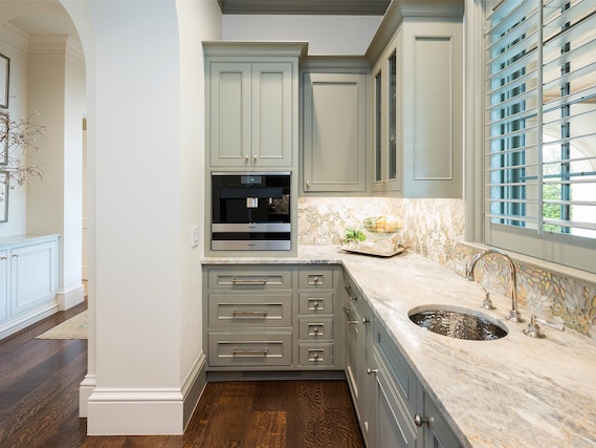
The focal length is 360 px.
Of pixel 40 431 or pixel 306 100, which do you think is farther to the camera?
pixel 306 100

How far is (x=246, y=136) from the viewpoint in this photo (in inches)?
104

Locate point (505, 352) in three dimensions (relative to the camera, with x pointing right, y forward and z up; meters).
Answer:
(0.62, 1.11, -0.38)

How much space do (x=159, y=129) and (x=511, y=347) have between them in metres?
1.93

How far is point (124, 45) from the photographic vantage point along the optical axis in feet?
6.51

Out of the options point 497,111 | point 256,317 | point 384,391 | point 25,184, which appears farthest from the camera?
point 25,184

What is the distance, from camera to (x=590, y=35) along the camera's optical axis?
123 cm

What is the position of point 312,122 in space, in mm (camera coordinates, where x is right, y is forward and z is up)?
(117, 2939, 826)

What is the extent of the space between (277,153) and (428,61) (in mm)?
1140

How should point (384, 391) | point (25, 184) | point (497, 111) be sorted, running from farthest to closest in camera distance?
point (25, 184), point (497, 111), point (384, 391)

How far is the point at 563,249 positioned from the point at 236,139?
204 cm

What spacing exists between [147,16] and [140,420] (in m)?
2.27

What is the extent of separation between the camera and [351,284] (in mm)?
2312

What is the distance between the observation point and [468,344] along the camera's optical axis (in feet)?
3.79

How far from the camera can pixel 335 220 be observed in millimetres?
3342

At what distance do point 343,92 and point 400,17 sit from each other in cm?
78

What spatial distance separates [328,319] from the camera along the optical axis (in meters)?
2.65

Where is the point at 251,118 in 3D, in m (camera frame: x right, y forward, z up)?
(-0.34, 2.63, 0.77)

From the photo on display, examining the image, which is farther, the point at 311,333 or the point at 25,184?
the point at 25,184

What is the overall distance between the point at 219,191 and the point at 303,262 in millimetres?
806

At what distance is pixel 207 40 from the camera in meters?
2.65

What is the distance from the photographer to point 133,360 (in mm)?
2058
